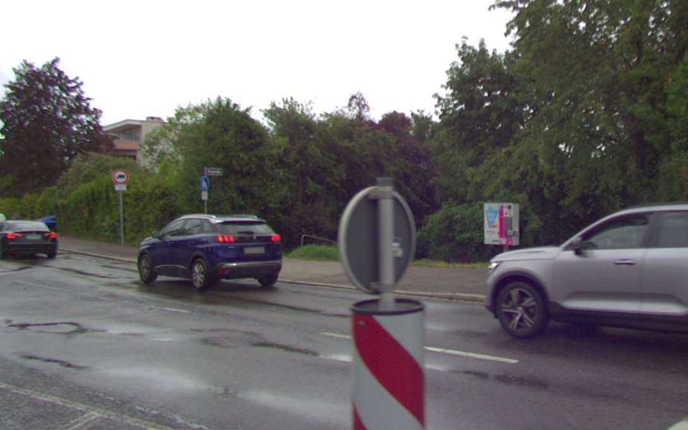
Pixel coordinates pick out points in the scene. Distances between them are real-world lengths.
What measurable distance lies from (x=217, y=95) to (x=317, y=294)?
16220mm

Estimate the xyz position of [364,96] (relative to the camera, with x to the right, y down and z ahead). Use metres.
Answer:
(1.36, -7.32, 40.40)

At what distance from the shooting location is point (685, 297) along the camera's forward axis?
6.06m

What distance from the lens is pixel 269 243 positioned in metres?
13.5

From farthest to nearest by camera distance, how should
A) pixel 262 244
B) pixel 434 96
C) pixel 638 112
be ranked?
pixel 434 96
pixel 638 112
pixel 262 244

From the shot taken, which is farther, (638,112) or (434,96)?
(434,96)

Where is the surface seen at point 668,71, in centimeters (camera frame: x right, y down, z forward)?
(786, -340, 1435)

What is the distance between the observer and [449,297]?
1161 cm

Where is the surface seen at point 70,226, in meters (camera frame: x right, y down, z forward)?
(-17.14, 0.68, 43.00)

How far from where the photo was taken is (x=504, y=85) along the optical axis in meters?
28.5

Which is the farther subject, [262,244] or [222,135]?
[222,135]

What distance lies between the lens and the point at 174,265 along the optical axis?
1461 centimetres

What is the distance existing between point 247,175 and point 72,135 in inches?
1542

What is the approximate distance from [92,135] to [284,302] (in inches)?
2162

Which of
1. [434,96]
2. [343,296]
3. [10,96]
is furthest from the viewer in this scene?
[10,96]

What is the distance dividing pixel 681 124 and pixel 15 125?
5984 cm

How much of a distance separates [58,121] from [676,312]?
64160mm

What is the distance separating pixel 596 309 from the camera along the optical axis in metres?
6.73

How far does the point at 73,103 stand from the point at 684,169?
60.0 metres

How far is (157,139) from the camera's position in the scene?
205ft

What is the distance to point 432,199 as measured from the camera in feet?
130

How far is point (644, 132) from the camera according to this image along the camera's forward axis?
14.9 metres

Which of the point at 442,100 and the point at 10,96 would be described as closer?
the point at 442,100
